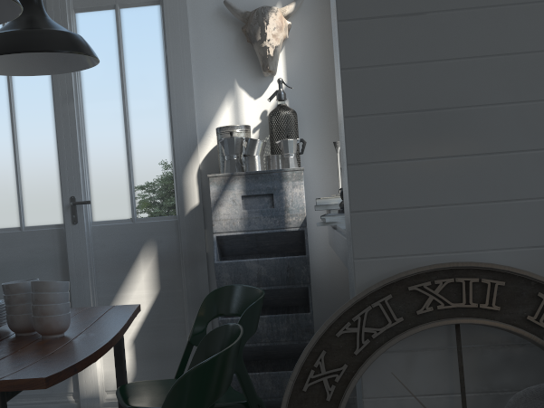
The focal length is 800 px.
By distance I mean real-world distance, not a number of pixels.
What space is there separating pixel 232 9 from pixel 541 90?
2647mm

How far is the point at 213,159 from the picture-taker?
4.90 m

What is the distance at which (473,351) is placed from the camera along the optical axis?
2529mm

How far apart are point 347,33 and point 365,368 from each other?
1.03 meters

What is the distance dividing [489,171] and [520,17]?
47cm

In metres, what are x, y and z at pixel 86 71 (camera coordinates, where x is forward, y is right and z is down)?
(4.98, -1.16, -0.82)

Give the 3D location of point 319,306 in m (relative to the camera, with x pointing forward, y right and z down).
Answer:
(4.89, 0.29, 0.62)

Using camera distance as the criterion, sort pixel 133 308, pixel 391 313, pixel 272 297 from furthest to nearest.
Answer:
pixel 272 297, pixel 133 308, pixel 391 313

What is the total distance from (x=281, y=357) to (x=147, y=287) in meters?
1.03

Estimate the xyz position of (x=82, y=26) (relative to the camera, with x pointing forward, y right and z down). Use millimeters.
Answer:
(4976, -1175, -1100)

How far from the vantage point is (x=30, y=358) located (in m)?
2.49

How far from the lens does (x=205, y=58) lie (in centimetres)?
490

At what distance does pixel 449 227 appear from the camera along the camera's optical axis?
8.29ft

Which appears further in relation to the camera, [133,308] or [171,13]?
[171,13]

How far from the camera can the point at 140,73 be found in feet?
16.3

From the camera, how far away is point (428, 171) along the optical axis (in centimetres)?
253

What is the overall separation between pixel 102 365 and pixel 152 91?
175 cm

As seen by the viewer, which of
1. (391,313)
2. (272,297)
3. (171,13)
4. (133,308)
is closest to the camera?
(391,313)

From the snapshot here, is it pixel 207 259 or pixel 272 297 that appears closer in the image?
pixel 272 297

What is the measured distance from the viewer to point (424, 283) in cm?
247

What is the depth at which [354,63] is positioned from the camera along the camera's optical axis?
8.31ft

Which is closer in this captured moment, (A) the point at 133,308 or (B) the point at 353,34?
(B) the point at 353,34

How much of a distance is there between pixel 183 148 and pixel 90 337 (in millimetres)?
2208
